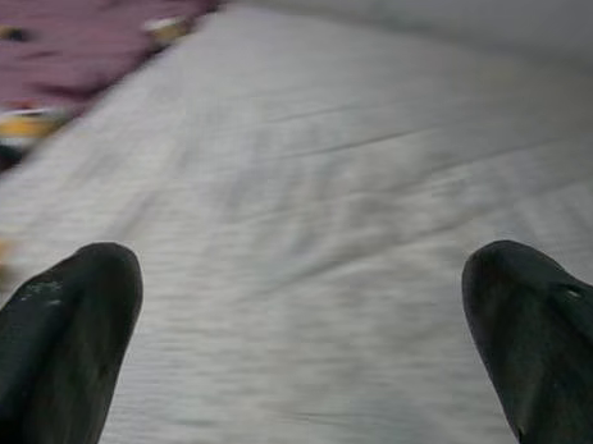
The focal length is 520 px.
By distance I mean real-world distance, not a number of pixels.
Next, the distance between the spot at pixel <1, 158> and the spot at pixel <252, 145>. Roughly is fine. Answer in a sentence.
The spot at pixel <1, 158> and the spot at pixel <252, 145> are 11 inches apart.

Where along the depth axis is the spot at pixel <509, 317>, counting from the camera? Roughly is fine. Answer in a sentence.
Measured from the camera, the spot at pixel <509, 317> is 3 inches away.

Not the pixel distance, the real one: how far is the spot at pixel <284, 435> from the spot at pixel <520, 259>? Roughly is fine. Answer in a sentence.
In the real scene, the spot at pixel <284, 435> and the spot at pixel <520, 259> are separated by 9 inches, point to point.

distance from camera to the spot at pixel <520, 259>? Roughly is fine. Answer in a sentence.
In this image, the depth of the spot at pixel <520, 259> is roughly 4 inches.

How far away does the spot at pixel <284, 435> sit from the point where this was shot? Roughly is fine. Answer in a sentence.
The spot at pixel <284, 435> appears at a camera distance of 11 inches.

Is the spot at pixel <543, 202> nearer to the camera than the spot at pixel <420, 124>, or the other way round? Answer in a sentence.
Between the spot at pixel <420, 124> and the spot at pixel <543, 202>, the one that comes first in depth is the spot at pixel <543, 202>.

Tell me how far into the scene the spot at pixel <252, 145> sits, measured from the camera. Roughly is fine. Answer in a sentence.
The spot at pixel <252, 145> lies at roughly 25 inches from the camera.

